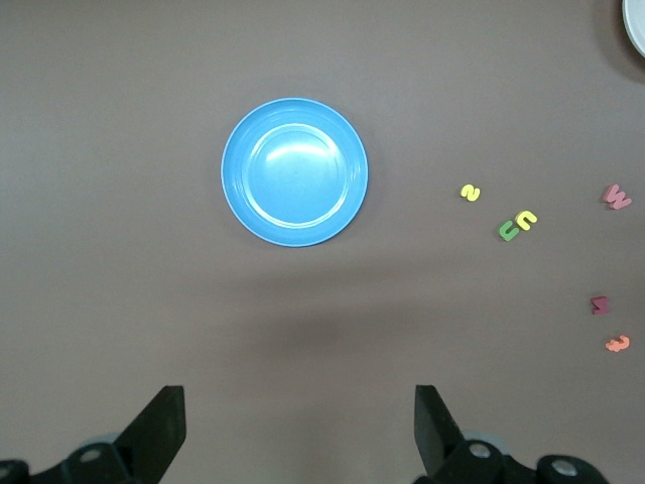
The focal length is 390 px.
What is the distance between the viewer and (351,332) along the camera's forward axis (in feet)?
1.916

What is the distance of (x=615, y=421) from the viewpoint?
603mm

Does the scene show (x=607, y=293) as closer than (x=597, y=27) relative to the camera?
No

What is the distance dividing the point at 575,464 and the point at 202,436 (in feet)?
2.073

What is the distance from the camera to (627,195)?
1.797ft

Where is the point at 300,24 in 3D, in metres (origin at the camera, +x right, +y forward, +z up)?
(-0.033, 0.517, 0.295)

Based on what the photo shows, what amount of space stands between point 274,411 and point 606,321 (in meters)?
0.520

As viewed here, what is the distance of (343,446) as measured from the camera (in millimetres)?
615

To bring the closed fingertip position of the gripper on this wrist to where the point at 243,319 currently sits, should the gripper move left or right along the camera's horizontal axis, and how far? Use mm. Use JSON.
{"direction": "left", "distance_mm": 112}

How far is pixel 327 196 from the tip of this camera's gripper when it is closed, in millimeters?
405

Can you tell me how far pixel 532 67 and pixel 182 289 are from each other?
58.0 centimetres

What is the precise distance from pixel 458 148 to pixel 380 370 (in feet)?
1.127

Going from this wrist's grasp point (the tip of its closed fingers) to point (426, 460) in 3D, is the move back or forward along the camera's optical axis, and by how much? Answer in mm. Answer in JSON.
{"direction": "back", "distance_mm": 35}

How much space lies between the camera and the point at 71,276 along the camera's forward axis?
576mm

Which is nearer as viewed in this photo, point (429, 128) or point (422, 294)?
point (429, 128)

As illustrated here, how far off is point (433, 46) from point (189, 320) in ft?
1.698

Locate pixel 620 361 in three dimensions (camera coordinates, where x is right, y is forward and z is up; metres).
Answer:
(0.447, 0.587, -0.175)

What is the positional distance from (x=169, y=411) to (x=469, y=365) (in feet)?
1.782

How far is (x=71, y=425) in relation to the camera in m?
0.616

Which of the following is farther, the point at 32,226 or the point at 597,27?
the point at 32,226

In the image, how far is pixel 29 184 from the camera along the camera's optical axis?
55.5 cm

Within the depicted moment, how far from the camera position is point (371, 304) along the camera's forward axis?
0.577m

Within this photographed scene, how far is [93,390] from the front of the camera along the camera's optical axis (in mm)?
606

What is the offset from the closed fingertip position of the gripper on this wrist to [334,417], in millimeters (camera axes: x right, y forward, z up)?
(23, 442, -205)

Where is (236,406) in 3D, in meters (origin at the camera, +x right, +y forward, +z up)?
(-0.139, 0.606, -0.250)
